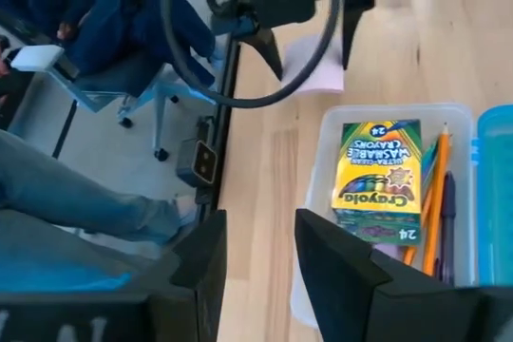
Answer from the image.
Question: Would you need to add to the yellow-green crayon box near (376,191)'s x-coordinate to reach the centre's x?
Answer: No.

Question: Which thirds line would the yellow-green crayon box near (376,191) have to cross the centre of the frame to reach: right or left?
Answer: Left.

